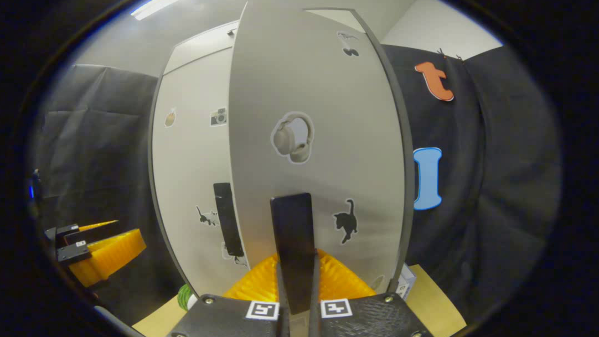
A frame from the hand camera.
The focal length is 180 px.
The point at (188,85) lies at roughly 12.8cm from the camera.
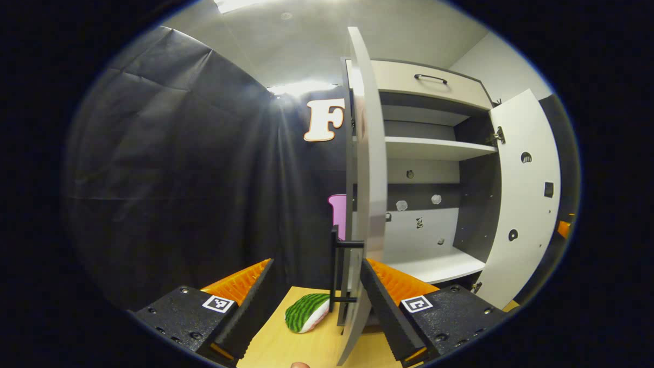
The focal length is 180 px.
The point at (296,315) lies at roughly 48.8cm from the camera.
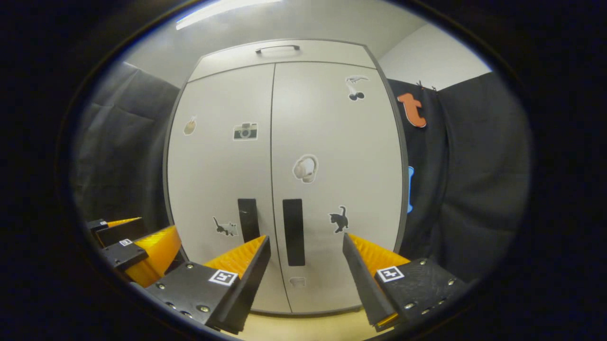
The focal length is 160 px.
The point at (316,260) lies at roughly 22.1cm from the camera.
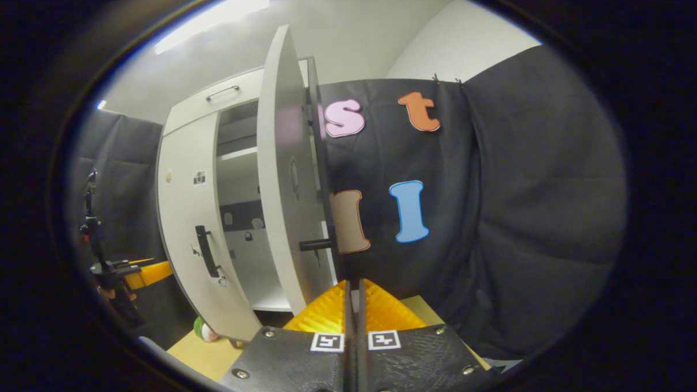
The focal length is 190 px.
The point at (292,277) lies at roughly 9.7cm from the camera.
